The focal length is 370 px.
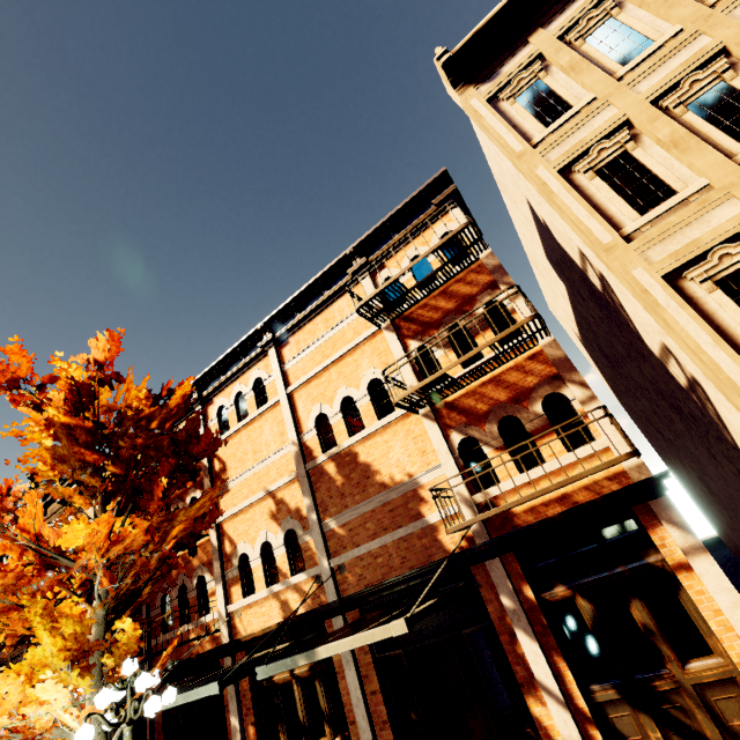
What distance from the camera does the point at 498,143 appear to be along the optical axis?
8.49 meters

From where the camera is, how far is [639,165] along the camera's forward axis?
6.70 meters

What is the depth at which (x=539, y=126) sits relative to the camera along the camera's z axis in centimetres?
799

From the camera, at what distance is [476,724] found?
25.2 feet

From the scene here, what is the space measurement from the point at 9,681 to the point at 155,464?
4.01 meters

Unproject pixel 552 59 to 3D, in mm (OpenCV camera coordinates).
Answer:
(3991, -6804, 8109)

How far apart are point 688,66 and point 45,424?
1386 centimetres

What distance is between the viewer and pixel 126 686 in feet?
19.6

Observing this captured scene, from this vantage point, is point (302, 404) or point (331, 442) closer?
point (331, 442)

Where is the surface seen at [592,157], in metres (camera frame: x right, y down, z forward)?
(4.26, -4.07, 7.09)

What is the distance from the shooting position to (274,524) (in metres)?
10.5

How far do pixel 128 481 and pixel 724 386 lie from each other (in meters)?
10.4

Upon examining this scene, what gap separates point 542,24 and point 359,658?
585 inches

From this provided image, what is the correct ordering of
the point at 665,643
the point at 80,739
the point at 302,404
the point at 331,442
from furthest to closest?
the point at 302,404 → the point at 331,442 → the point at 665,643 → the point at 80,739

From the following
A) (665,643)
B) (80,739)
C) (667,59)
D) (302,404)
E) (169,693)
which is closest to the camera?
(80,739)

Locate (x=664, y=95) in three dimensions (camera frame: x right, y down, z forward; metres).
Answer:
(5.35, -5.00, 6.73)

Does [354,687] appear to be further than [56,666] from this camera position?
Yes

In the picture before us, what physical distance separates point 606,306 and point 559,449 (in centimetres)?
420

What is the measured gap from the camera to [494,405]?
26.1ft

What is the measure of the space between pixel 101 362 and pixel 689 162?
11298mm

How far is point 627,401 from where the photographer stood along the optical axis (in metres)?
15.4

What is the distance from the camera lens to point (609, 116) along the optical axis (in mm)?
7102

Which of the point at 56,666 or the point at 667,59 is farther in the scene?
the point at 667,59
